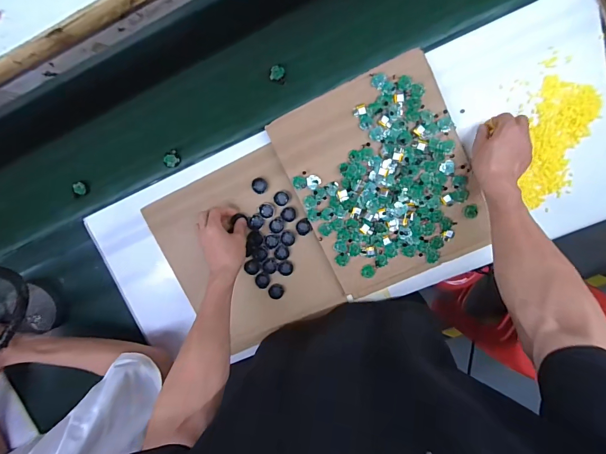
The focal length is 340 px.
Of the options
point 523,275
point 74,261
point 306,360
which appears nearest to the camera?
point 523,275

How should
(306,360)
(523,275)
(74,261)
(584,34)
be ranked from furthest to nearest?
1. (74,261)
2. (584,34)
3. (306,360)
4. (523,275)

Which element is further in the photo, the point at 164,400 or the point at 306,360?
the point at 306,360

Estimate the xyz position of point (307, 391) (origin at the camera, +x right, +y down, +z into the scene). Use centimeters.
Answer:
(0.5, 18.7, 38.2)

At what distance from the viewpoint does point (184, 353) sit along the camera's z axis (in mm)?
456

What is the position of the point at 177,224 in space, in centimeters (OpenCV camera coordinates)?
(-24.9, -0.6, 67.1)

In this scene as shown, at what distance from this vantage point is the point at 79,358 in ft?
2.051

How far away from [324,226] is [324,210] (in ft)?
0.099

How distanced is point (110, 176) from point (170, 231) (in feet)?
0.533

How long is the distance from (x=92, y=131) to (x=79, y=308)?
36.0cm

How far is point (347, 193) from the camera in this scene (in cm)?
59.6

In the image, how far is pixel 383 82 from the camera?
568mm

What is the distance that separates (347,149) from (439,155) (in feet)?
0.518

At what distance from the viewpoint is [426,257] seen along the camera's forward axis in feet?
1.988

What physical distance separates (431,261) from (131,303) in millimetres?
600

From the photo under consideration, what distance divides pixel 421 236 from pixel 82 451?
603 millimetres

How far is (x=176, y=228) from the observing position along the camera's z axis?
2.208 ft

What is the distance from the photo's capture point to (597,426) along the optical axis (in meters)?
0.238

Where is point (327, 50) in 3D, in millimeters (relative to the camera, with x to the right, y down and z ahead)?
(45, -325, 618)

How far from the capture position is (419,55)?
0.563m

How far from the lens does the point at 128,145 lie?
0.658 m

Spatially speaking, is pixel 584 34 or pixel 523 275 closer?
pixel 523 275

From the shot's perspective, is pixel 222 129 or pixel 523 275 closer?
pixel 523 275
